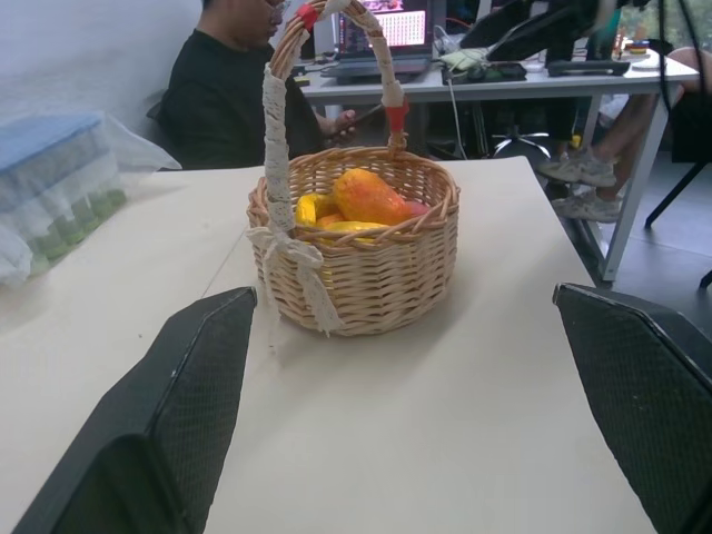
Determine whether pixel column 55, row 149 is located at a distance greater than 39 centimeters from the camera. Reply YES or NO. YES.
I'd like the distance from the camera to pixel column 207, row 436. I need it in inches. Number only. 2.8
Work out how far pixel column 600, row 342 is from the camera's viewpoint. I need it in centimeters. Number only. 8.5
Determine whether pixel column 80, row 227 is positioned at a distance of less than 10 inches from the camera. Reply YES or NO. NO.
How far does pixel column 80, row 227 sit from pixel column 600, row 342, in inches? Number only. 29.9
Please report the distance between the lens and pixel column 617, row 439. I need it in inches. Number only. 3.1
